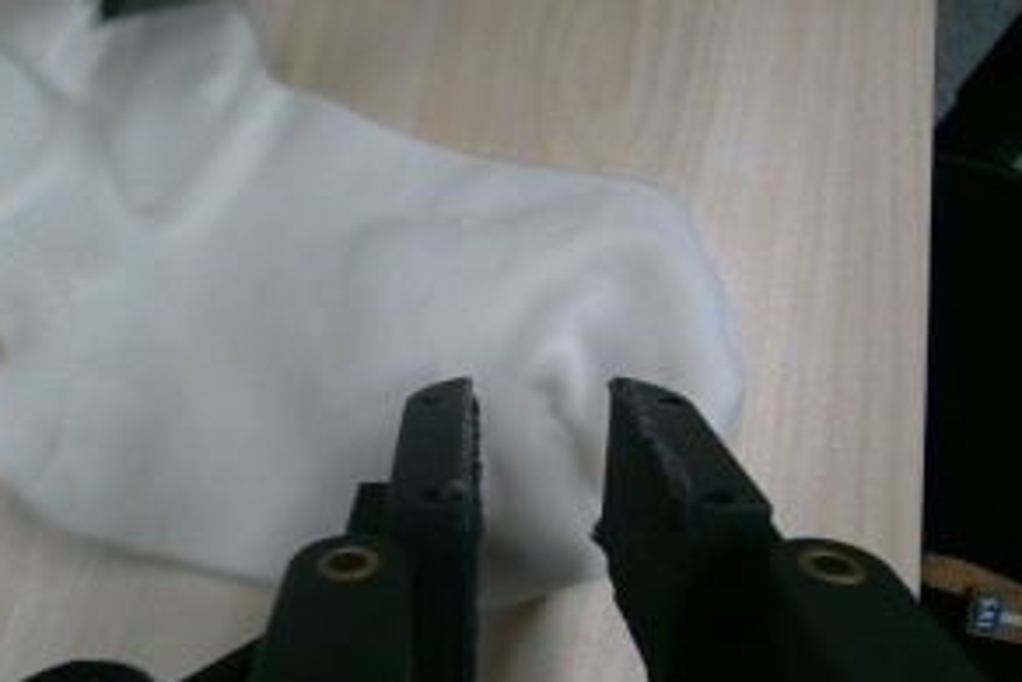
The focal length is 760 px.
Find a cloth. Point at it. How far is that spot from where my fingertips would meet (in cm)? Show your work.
Where the fingertips would meet: pixel (541, 442), depth ≈ 11.4 cm
Cloth: pixel (236, 264), depth ≈ 13.3 cm
Ahead = object depth − fingertip depth = 13.3 − 11.4 = 1.9 cm
Right of the fingertips ≈ -5.2 cm
Down from the fingertips ≈ -3.0 cm
Total distance = √(ahead² + right² + down²) = √(1.9² + (-5.2)² + (-3.0)²) = 6.3 cm
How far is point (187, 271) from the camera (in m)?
0.132
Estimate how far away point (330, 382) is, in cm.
13.0
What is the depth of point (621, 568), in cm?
9.1
